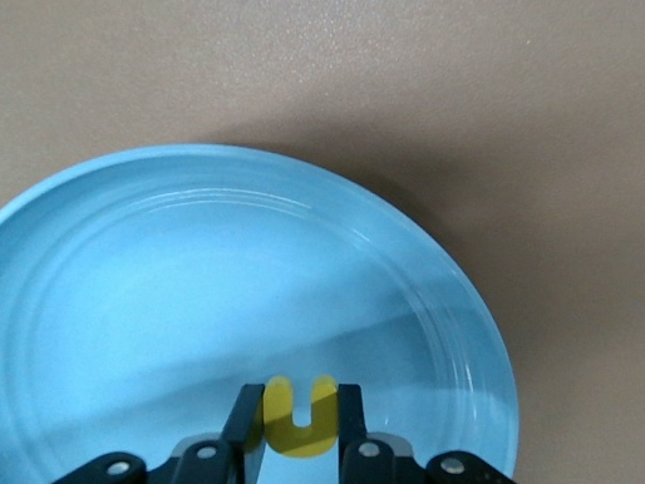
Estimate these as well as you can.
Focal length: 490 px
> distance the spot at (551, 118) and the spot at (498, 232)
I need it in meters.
Roughly 0.04 m in a straight line.
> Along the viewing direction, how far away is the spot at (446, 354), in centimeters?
That's 17 cm.
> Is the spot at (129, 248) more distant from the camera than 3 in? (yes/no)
yes
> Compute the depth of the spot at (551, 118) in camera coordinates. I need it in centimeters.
The depth is 15 cm.
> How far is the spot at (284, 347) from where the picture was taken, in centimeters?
18 cm or so.
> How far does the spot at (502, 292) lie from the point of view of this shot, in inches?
The camera is 7 in from the spot at (502, 292).
